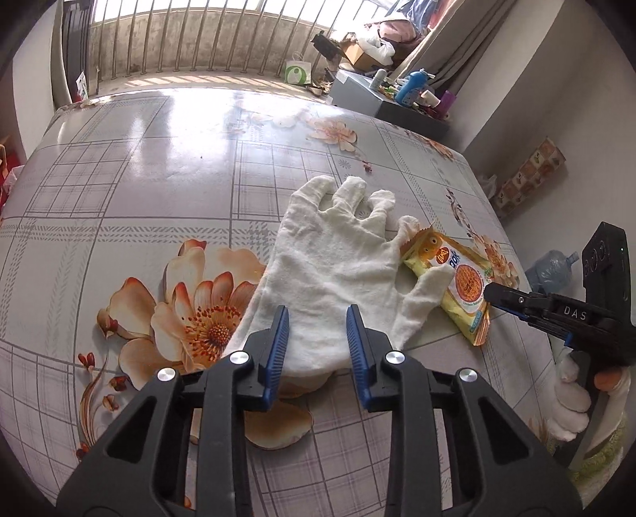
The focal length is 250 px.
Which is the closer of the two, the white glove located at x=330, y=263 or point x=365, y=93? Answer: white glove located at x=330, y=263
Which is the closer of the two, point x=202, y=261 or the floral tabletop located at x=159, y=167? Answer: point x=202, y=261
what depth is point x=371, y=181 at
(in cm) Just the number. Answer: 24
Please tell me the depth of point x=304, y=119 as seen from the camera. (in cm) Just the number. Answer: 27
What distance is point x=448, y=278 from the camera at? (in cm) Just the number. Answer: 17
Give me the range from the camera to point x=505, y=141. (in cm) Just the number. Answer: 106
